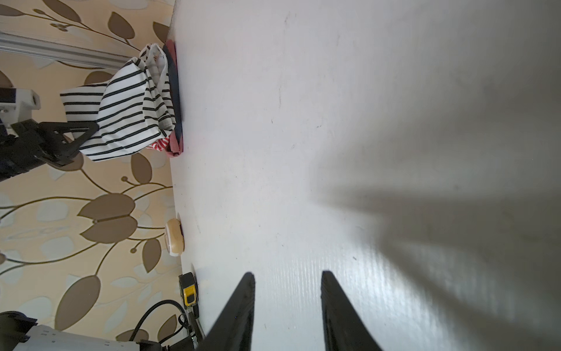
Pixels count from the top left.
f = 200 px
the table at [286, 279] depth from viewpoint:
161 millimetres
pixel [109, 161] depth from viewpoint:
655 millimetres
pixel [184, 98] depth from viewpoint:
359 millimetres
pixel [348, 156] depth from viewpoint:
105 millimetres
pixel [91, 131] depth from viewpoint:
426 millimetres
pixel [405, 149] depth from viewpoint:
83 millimetres
